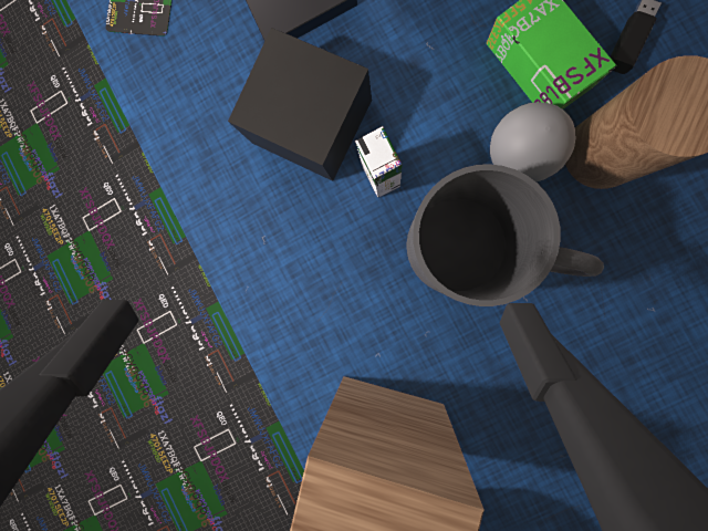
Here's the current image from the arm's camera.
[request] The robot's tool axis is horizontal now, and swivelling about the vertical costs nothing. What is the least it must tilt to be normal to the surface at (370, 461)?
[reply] about 0°
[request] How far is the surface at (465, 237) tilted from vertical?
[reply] about 90°
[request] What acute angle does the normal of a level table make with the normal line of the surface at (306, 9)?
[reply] about 0°
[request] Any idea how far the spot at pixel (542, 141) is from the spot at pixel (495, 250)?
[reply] about 7.6 cm
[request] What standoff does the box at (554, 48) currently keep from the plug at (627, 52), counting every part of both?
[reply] about 1.4 cm
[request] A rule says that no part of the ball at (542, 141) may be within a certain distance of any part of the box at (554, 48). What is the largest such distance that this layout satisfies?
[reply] about 0.7 cm
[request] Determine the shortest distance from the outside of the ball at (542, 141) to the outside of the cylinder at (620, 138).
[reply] about 0.7 cm
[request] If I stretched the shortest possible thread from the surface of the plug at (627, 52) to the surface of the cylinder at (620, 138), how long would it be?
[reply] about 3.0 cm
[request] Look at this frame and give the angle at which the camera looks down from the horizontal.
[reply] about 84°
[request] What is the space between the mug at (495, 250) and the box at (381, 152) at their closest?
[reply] about 2.4 cm
